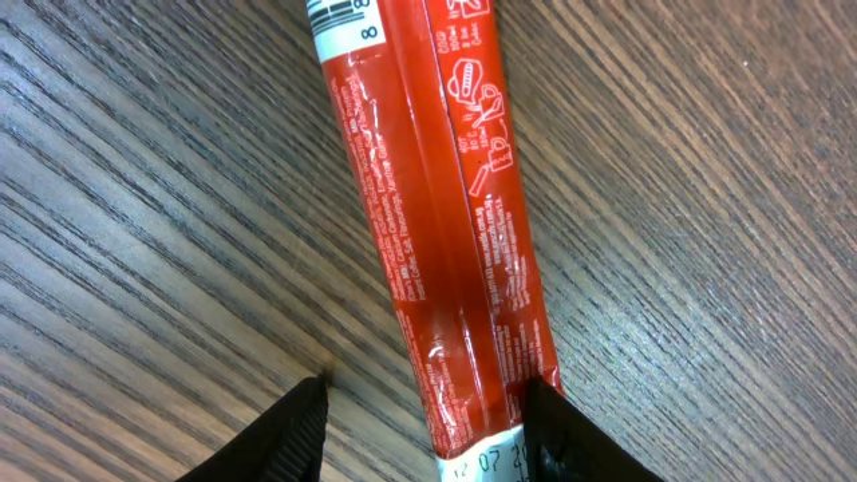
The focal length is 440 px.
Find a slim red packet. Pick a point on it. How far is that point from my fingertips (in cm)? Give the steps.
Where the fingertips would meet: at (423, 399), depth ≈ 9.5 cm
Slim red packet: at (409, 51), depth ≈ 6.8 cm
Forward = object depth − fingertip depth = 6.8 − 9.5 = -2.7 cm
Right of the fingertips ≈ -0.2 cm
Down from the fingertips ≈ -6.5 cm
Total distance = √(forward² + right² + down²) = √((-2.7)² + (-0.2)² + (-6.5)²) = 7.0 cm
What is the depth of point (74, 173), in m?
0.085
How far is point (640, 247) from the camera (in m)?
0.088
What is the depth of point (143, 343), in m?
0.096
